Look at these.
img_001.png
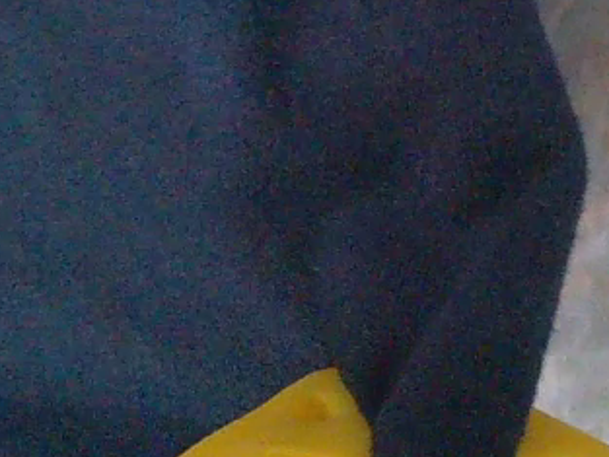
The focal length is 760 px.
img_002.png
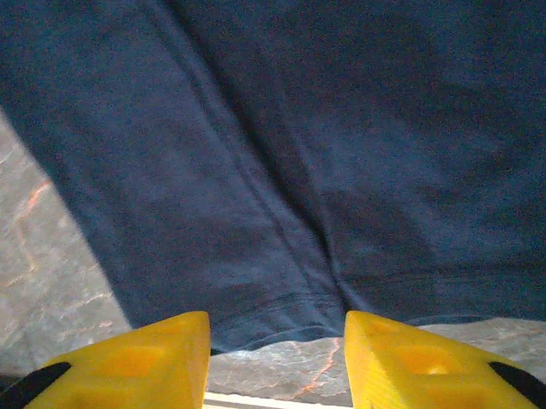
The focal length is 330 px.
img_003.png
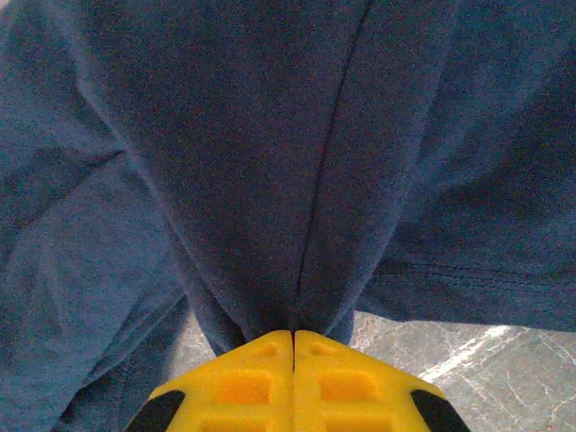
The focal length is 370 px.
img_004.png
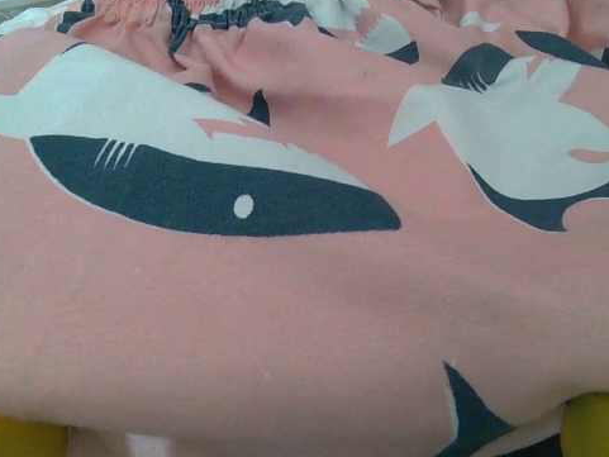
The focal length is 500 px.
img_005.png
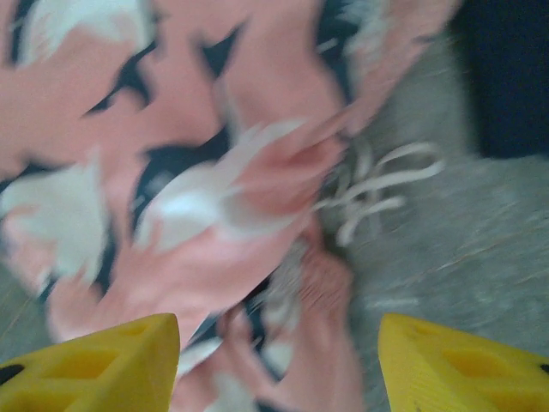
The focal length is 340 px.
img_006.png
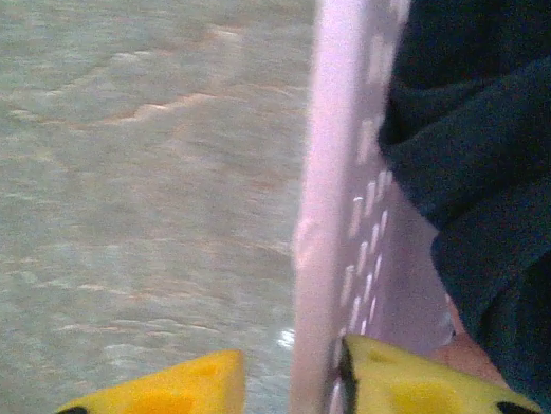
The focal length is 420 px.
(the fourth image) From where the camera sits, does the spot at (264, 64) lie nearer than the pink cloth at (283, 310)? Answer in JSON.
{"estimate": false}
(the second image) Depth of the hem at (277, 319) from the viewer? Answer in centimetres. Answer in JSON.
{"estimate_cm": 20.0}
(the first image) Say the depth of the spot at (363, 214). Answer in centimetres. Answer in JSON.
{"estimate_cm": 11.2}
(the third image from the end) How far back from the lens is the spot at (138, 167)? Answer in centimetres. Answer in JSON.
{"estimate_cm": 9.4}
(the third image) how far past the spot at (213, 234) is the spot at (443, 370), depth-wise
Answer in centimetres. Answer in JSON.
{"estimate_cm": 2.9}
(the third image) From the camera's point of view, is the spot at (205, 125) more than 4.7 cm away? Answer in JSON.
{"estimate": true}
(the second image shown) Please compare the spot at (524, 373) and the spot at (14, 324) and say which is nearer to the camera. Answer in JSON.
{"estimate": "spot at (524, 373)"}
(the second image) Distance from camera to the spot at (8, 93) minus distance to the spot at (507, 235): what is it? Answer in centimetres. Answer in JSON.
{"estimate_cm": 5.3}
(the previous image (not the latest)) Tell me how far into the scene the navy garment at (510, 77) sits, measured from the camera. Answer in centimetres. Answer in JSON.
{"estimate_cm": 14.9}
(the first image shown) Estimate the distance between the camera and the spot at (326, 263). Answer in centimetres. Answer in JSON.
{"estimate_cm": 11.8}
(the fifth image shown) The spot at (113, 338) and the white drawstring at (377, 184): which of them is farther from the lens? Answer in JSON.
{"estimate": "white drawstring at (377, 184)"}
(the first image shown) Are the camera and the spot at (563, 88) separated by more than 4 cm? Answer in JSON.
{"estimate": true}
